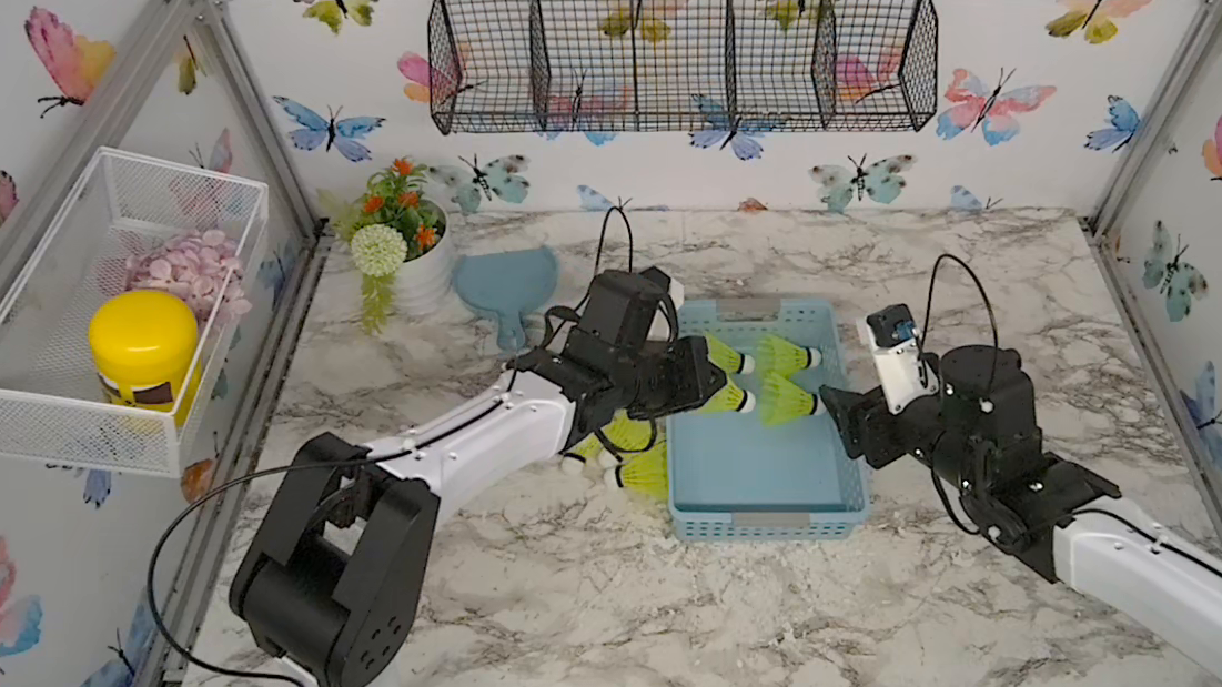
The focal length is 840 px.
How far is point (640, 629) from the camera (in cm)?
86.9
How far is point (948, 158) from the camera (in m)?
1.179
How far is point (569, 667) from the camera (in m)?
0.845
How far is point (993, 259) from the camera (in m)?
1.199
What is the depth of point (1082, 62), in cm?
105.5
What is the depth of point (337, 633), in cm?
47.0
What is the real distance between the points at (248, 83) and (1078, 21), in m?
1.038
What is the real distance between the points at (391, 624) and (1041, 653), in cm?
67.3
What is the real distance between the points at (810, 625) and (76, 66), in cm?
92.4
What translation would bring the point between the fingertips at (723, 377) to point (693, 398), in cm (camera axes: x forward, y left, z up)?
-10.3, 3.6, -1.1
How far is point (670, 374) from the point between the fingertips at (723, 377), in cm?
11.5
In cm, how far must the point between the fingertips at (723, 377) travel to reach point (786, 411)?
13.0
